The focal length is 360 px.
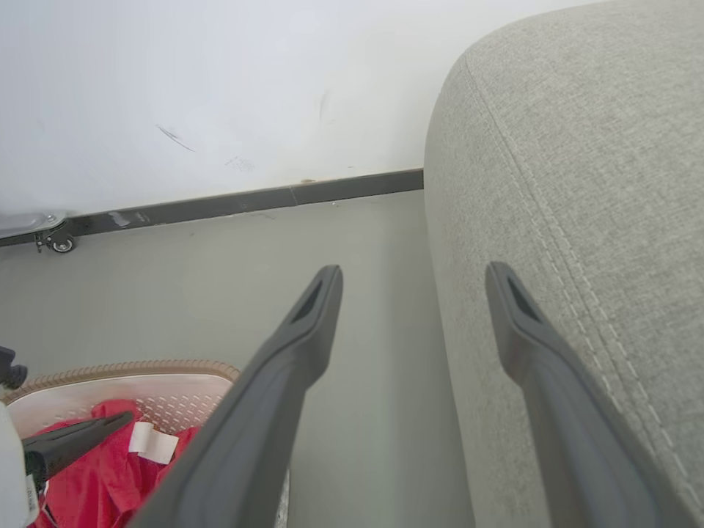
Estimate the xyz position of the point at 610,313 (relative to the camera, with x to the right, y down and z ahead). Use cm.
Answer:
(8.8, 1.6, 11.2)

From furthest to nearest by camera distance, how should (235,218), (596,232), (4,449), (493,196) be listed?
(235,218), (4,449), (493,196), (596,232)

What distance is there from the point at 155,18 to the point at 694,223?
2.193 feet

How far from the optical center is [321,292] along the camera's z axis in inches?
3.93

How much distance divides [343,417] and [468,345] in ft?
1.014

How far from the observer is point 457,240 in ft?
0.738

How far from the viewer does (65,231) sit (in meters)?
0.790

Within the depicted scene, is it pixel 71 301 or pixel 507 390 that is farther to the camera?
pixel 71 301

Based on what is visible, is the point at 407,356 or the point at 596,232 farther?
the point at 407,356

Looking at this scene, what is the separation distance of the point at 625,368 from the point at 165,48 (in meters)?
0.683

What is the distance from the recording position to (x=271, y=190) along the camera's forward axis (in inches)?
29.08

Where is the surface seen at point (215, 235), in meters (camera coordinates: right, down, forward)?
(-0.261, -0.055, 0.747)

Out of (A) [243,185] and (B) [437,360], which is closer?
(B) [437,360]

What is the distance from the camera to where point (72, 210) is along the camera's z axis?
31.41 inches

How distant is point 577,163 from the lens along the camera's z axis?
14.9cm

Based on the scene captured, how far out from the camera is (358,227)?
68.3 centimetres

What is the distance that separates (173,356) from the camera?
0.570 m

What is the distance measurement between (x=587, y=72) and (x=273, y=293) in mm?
524

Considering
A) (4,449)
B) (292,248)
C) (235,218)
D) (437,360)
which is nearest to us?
(4,449)

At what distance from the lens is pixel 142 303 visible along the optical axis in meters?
0.661

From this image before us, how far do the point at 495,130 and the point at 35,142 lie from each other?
81.2cm

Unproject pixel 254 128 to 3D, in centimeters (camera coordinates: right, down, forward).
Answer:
(-16.1, -22.9, 65.4)

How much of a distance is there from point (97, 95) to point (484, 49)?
0.626 metres
